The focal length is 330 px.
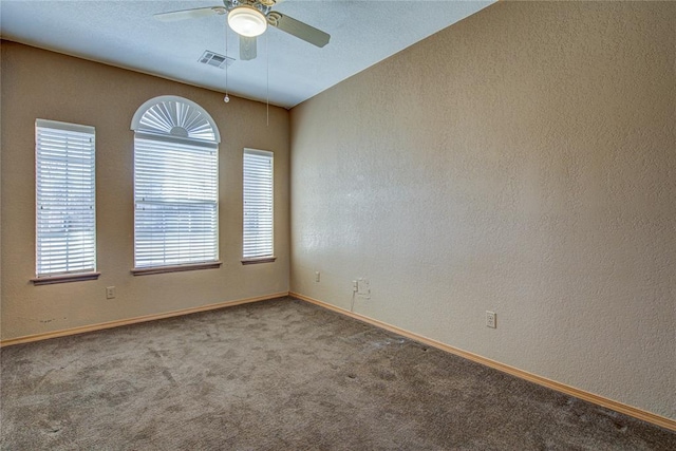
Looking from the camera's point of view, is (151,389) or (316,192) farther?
(316,192)

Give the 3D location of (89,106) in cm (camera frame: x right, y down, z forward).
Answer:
(-251, -120, 332)

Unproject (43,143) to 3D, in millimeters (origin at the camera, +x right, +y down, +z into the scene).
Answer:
(-2771, -776, 3104)

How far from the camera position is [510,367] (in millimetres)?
2428

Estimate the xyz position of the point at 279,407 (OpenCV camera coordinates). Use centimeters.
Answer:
(-36, 110, 200)

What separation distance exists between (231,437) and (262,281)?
291 cm

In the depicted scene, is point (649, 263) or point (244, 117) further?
point (244, 117)

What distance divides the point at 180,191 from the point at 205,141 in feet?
2.29

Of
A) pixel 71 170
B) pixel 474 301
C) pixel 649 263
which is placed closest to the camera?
pixel 649 263

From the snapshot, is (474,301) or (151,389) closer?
(151,389)

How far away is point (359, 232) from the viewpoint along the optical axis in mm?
3725

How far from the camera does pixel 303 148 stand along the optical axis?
4.56 m

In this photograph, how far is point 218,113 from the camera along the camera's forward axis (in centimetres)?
414

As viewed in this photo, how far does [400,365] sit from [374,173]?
191 centimetres

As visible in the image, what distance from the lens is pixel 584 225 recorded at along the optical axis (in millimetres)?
2080

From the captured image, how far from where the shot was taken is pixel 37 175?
3.07 meters

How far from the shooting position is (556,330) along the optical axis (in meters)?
2.21

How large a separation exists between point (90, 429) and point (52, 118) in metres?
2.86

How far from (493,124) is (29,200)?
4.11 m

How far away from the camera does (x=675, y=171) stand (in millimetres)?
1768

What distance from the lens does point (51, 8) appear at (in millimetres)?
2518

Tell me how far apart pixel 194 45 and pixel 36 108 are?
1582 millimetres

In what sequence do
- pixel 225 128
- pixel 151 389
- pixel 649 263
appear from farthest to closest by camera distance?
pixel 225 128, pixel 151 389, pixel 649 263
